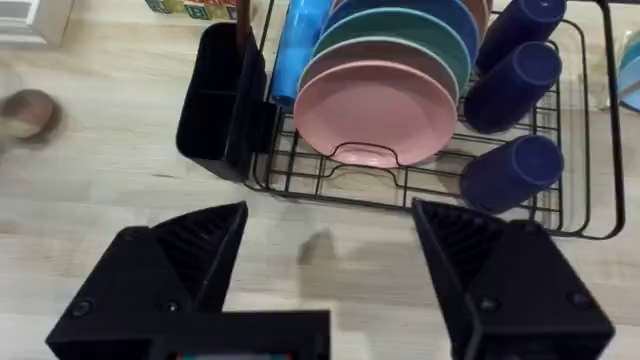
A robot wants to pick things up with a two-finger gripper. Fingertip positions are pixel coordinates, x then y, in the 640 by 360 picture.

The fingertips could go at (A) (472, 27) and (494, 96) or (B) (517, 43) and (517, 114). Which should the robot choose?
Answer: B

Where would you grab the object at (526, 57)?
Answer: [[491, 58], [549, 104]]

